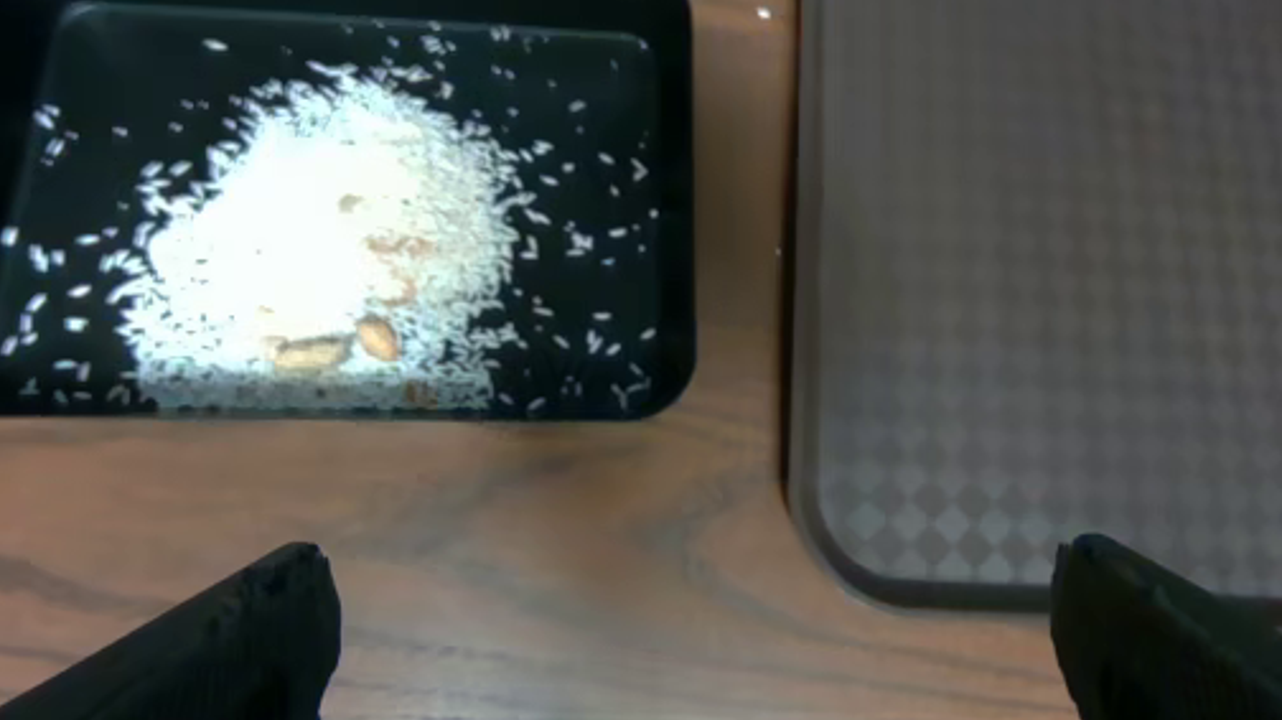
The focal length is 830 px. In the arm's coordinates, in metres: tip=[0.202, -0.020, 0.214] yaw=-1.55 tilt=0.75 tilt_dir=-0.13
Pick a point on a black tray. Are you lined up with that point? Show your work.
Black tray: at (90, 6)
Where the gripper would land if it went straight down: (599, 549)
Error right in the picture ≈ -0.219 m
Error up in the picture ≈ 0.212 m
Picture right, in the arm's axes = (cos(yaw), sin(yaw)) = (cos(-1.55), sin(-1.55)) = (0.021, -1.000)
Picture up, in the arm's axes = (-sin(yaw), cos(yaw)) = (1.000, 0.021)
Move = error right × picture right + error up × picture up = -0.219 × (0.021, -1.000) + 0.212 × (1.000, 0.021) = (0.207, 0.223) m
Goal = tip + move = (0.202, -0.020) + (0.207, 0.223) = (0.409, 0.203) m
Length of the move = √(0.207² + 0.223²) = 0.304 m
Lined up (within 0.02 m)? 0.304 ≥ 0.02, so no
